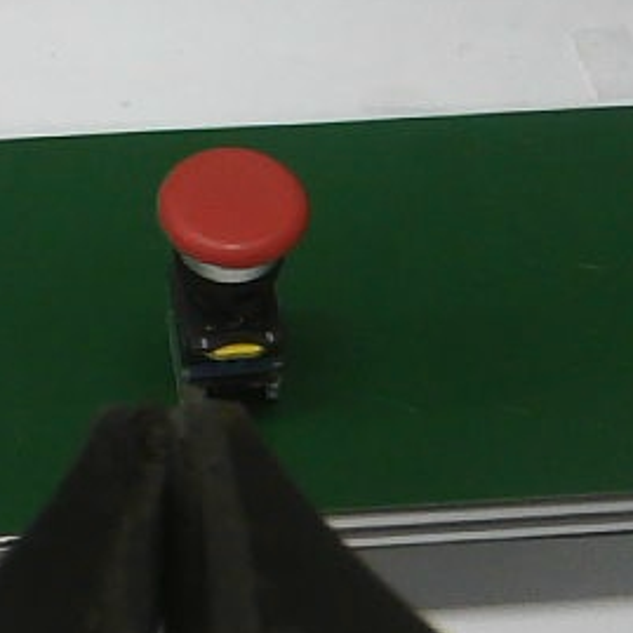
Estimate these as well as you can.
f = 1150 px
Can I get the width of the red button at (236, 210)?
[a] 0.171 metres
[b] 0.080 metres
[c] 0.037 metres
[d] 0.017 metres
c
